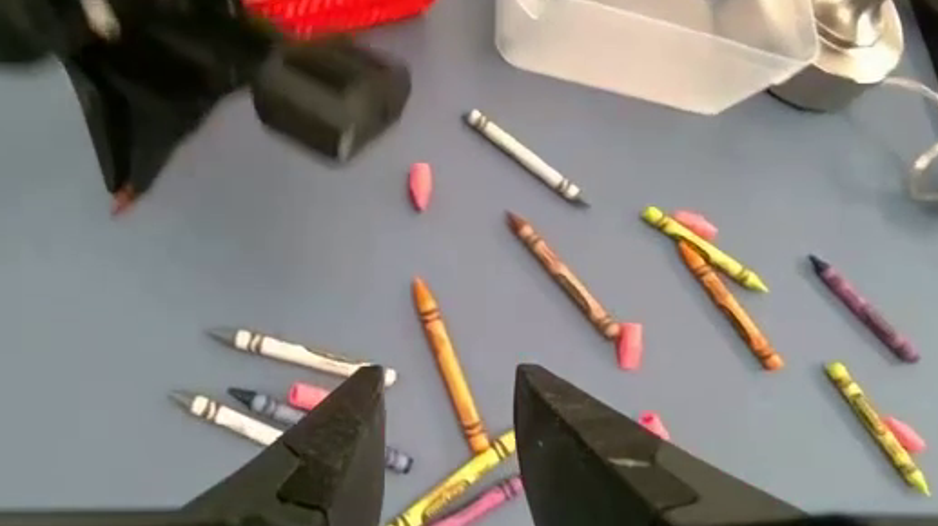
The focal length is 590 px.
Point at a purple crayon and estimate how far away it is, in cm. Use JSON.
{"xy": [837, 282], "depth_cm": 37.7}
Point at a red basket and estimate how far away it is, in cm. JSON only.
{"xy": [312, 2], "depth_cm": 30.4}
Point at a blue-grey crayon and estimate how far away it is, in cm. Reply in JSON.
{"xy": [260, 401], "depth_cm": 26.9}
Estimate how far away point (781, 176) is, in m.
0.399
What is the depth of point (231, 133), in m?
0.310
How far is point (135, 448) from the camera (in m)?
0.255
